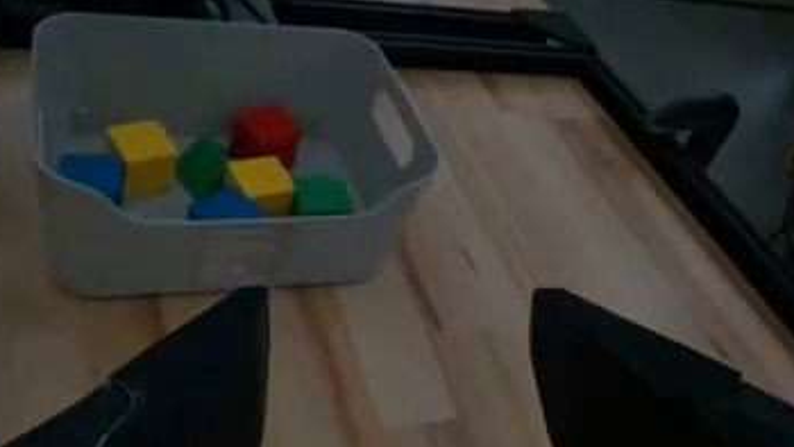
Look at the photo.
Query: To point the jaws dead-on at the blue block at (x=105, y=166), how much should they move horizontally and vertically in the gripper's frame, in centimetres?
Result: 13.1 centimetres to the left, 6.7 centimetres down
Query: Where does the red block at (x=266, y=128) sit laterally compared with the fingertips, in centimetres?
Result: 5.2 centimetres to the left
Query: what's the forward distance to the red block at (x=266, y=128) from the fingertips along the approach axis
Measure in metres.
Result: 0.327 metres
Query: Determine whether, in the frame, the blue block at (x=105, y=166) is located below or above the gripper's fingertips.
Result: above
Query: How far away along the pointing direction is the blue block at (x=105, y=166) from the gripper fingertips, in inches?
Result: 10.6 inches
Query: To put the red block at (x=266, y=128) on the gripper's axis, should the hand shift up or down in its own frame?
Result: down
